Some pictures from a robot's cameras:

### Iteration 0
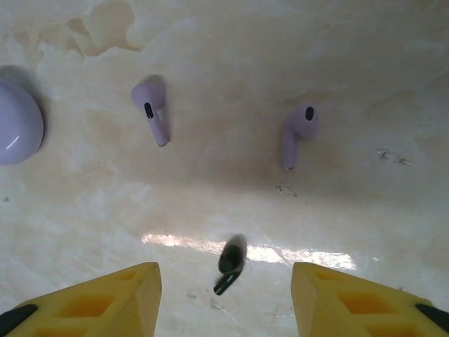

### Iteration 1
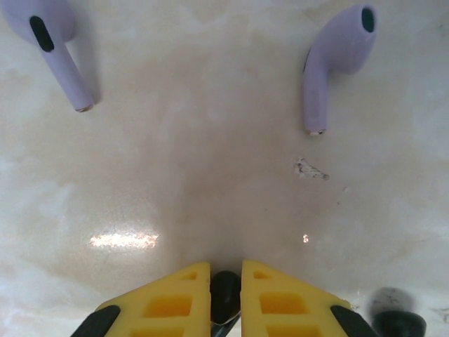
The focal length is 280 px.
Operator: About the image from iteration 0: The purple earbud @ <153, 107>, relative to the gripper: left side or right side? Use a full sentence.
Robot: With respect to the fingers, the purple earbud @ <153, 107> is located on the left.
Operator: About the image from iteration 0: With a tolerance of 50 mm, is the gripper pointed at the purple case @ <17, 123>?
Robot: no
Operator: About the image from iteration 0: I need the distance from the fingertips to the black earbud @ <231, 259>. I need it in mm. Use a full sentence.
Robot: Distance from the claw tips to the black earbud @ <231, 259> is estimated at 52 mm.
